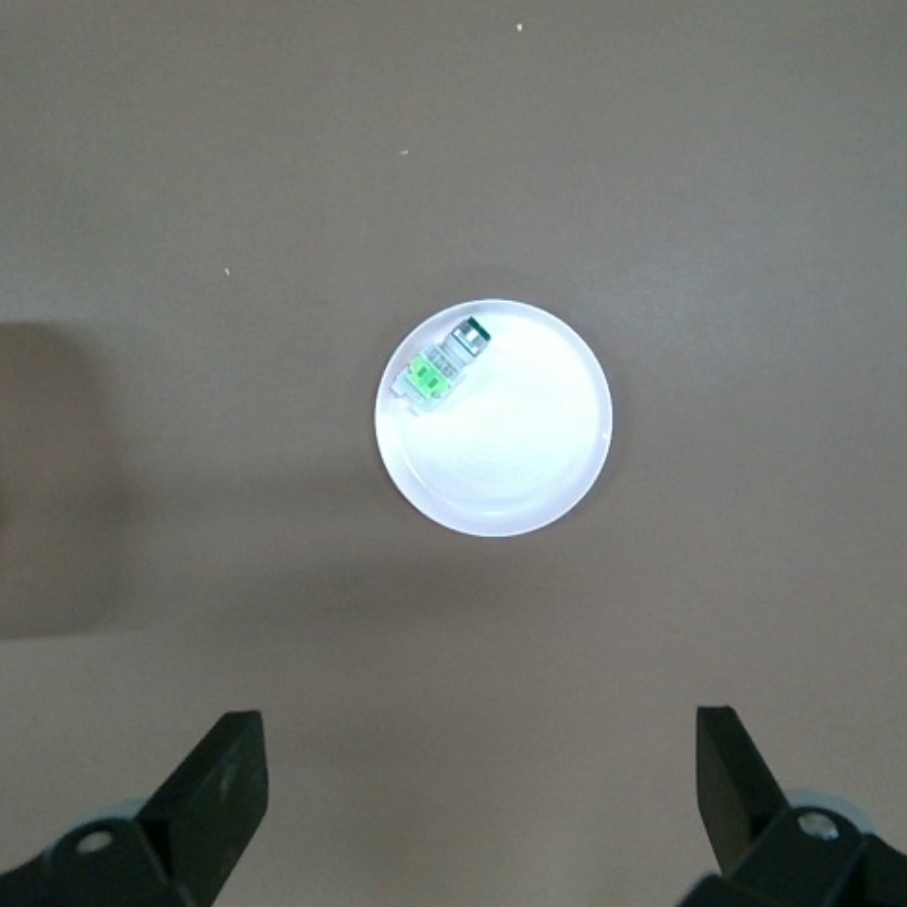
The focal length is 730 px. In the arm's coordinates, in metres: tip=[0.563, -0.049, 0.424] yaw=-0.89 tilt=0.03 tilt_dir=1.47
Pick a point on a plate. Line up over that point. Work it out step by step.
Plate: at (511, 452)
Going straight down, the gripper lands at: (522, 480)
Error right in the image ≈ -0.009 m
Error up in the image ≈ 0.023 m
Image right, in the arm's axes = (cos(yaw), sin(yaw)) = (cos(-0.89), sin(-0.89)) = (0.629, -0.777)
Image up, in the arm's axes = (-sin(yaw), cos(yaw)) = (0.777, 0.629)
Move = error right * image right + error up * image up = -0.009 * (0.629, -0.777) + 0.023 * (0.777, 0.629) = (0.012, 0.021) m
New position = tip + move = (0.563, -0.049) + (0.012, 0.021) = (0.575, -0.028) m
Length of the move = sqrt(0.012^2 + 0.021^2) = 0.024 m
Lined up already (within 0.02 m)? 0.024 >= 0.02, so no
